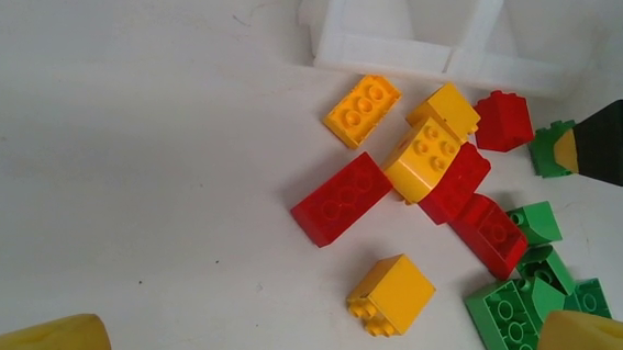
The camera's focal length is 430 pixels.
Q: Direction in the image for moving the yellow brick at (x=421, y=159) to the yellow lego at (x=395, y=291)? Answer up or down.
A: Down
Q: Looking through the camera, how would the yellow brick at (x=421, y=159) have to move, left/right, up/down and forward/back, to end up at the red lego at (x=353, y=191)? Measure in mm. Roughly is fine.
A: Left by 46 millimeters; down by 21 millimeters; back by 8 millimeters
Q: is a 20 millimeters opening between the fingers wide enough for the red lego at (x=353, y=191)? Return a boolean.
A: False
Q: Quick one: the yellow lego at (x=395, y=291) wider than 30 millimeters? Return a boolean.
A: True
